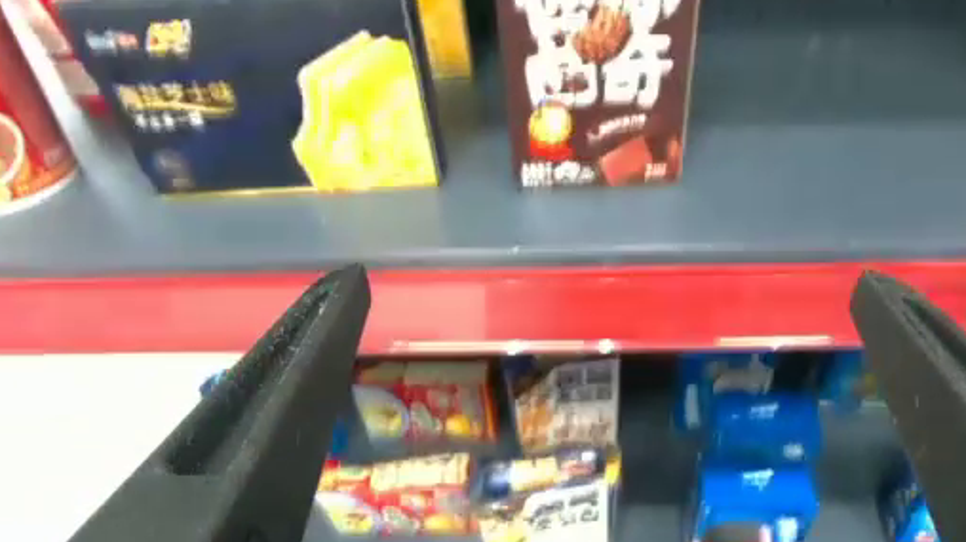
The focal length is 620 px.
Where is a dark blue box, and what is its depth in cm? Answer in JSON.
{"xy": [265, 88], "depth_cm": 28.7}
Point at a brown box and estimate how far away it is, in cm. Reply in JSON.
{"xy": [596, 78], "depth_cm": 28.2}
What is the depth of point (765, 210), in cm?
30.6
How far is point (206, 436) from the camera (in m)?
0.080
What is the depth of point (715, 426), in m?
0.559
